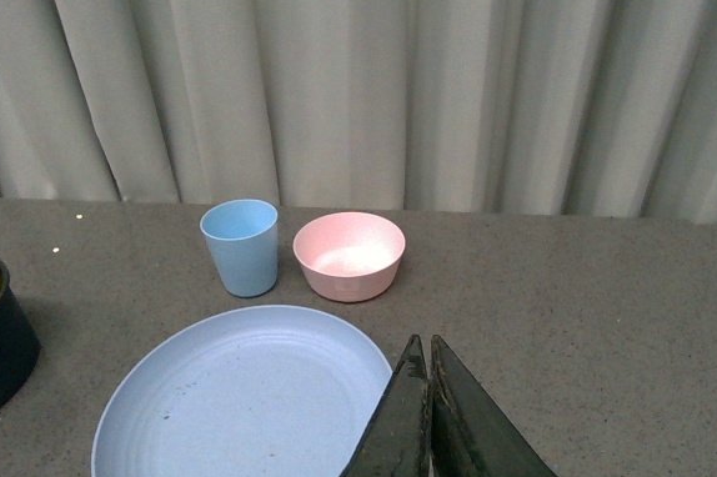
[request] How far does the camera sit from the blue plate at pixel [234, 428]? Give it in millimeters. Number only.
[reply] 388
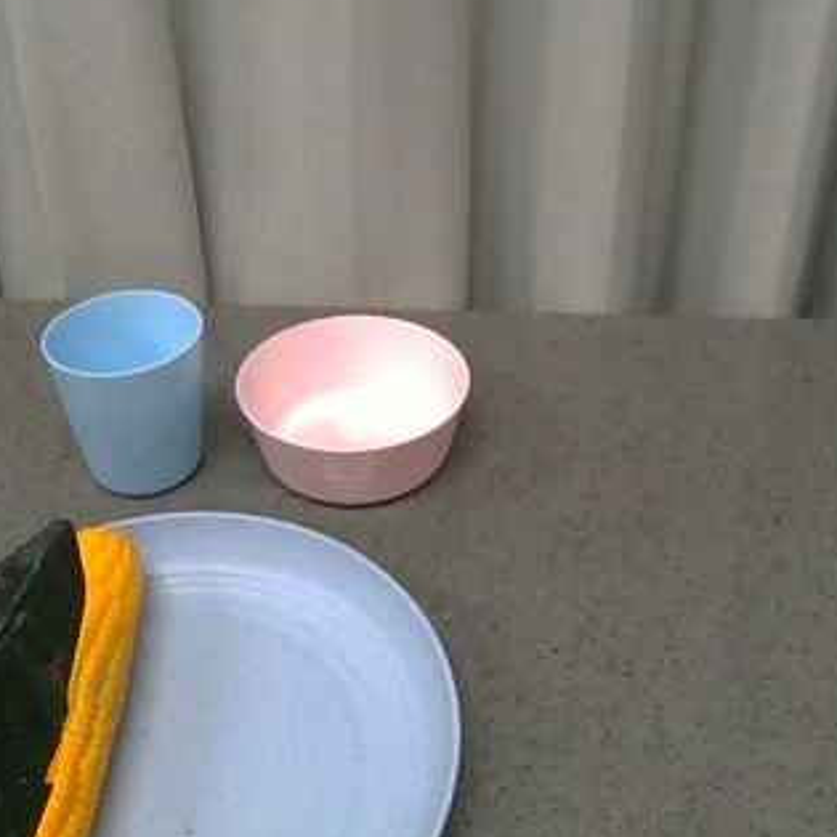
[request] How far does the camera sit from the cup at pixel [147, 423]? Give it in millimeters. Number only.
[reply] 505
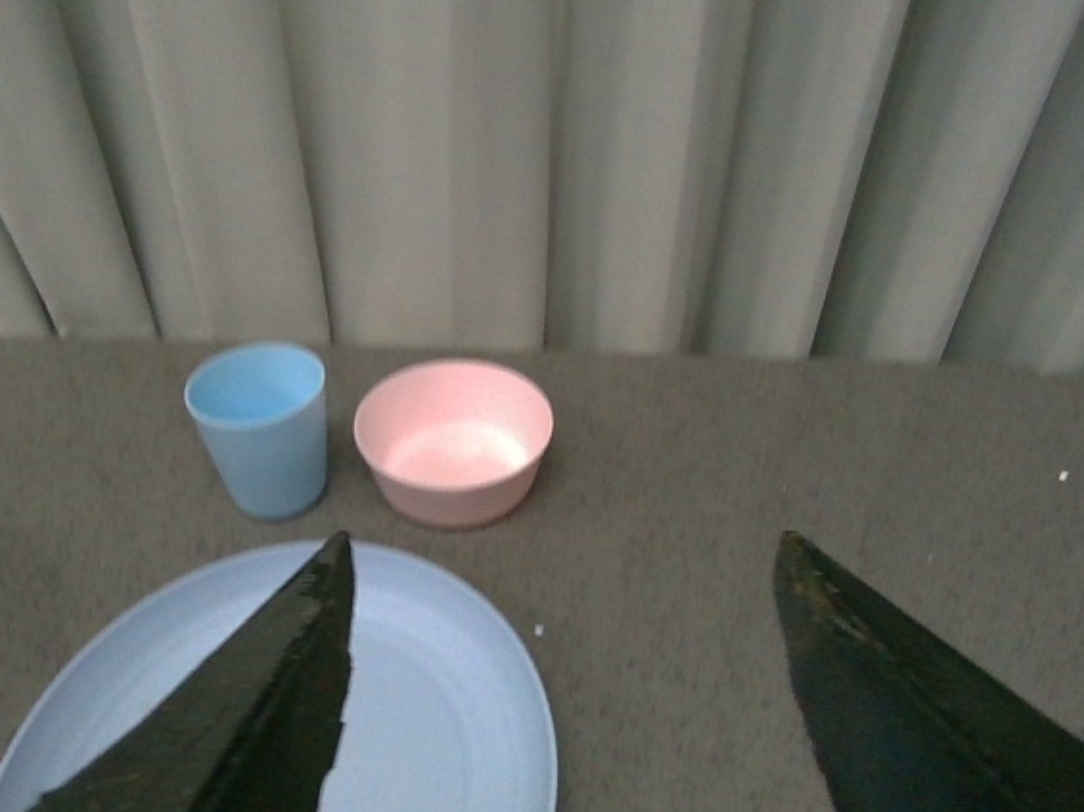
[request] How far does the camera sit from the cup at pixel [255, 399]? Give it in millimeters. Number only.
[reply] 463
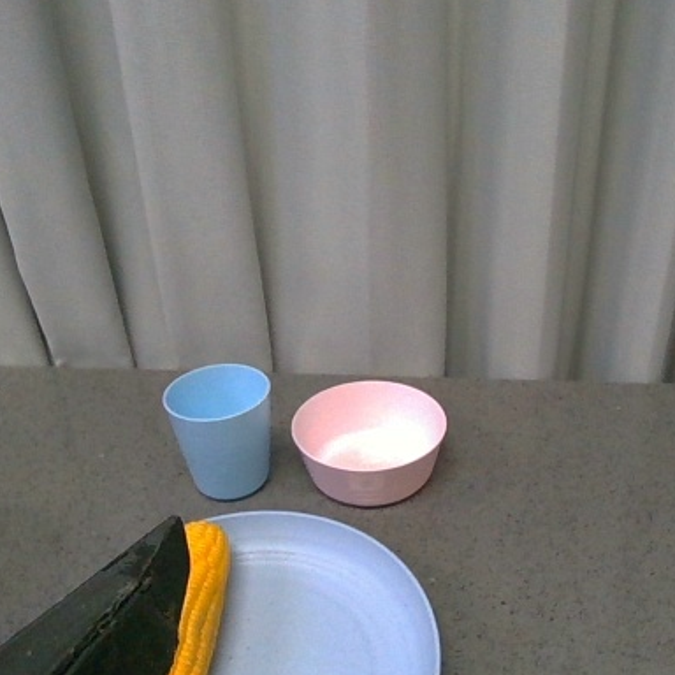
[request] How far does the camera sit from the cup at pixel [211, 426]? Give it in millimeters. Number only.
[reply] 483
